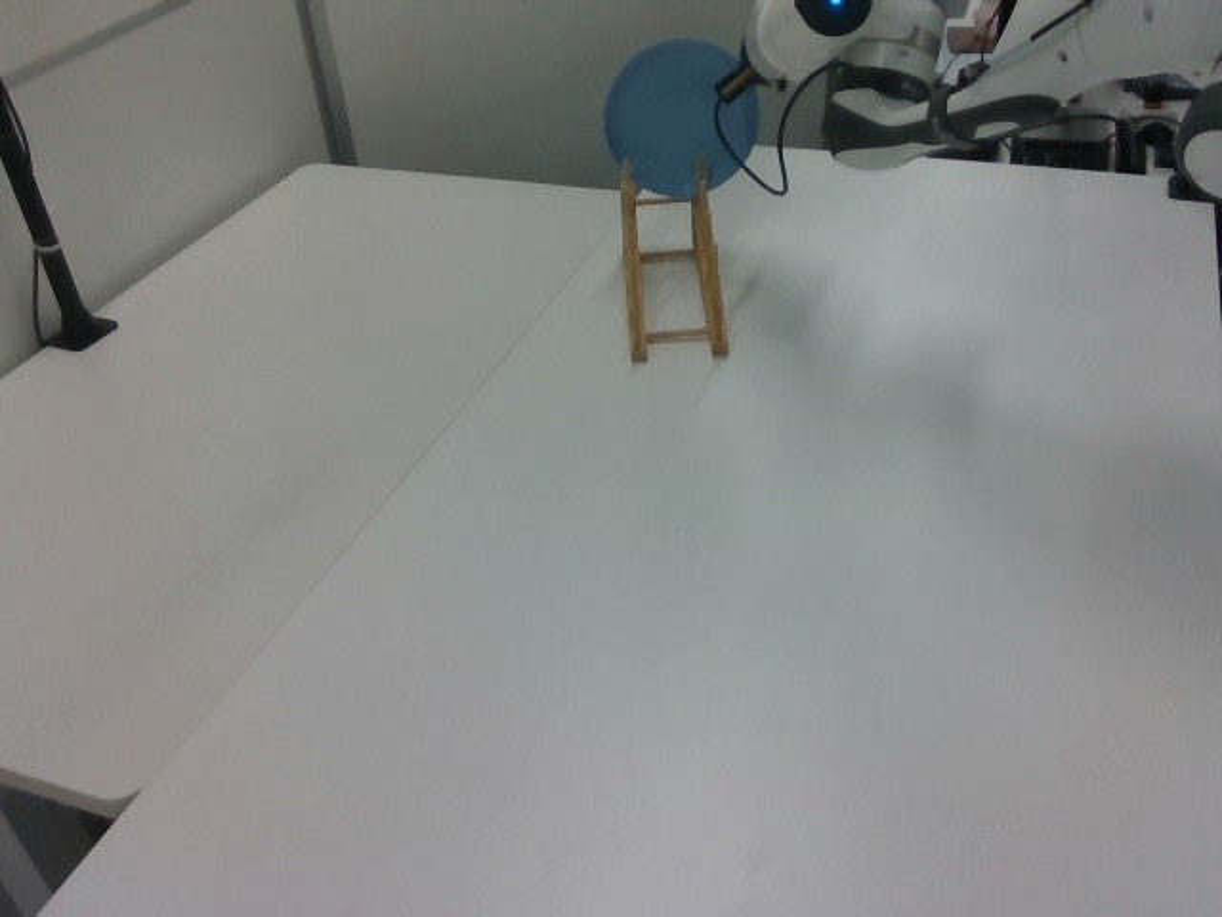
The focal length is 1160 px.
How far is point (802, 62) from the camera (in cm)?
116.6
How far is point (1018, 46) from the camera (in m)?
1.002
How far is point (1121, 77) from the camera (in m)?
0.967
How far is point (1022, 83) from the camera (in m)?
1.012
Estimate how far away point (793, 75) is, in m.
1.229
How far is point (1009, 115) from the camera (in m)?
1.036
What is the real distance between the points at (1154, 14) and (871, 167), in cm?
33.1
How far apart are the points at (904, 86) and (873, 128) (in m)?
0.051
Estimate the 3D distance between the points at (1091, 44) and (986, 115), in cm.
11.5
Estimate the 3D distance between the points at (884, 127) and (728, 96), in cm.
27.7
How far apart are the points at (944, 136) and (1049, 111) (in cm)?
10.0
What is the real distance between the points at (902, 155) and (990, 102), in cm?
13.1
